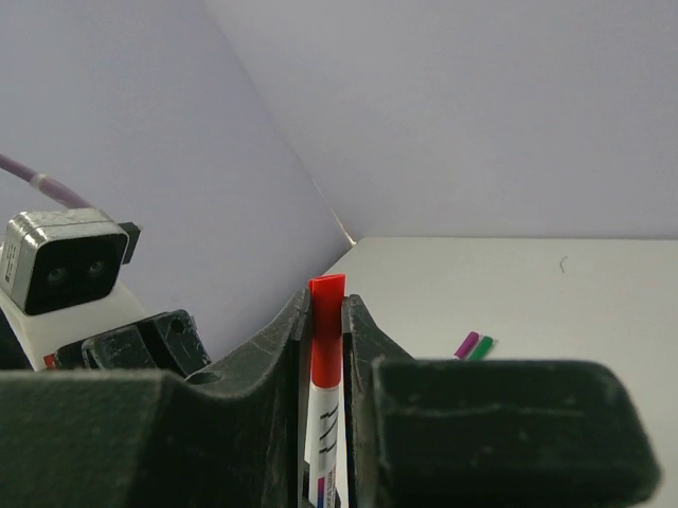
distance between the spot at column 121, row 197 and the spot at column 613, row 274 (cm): 75
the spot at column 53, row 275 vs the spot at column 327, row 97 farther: spot at column 327, row 97
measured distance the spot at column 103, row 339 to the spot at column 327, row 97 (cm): 64
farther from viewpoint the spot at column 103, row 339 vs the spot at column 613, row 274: spot at column 613, row 274
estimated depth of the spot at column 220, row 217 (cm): 82
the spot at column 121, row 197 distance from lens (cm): 71
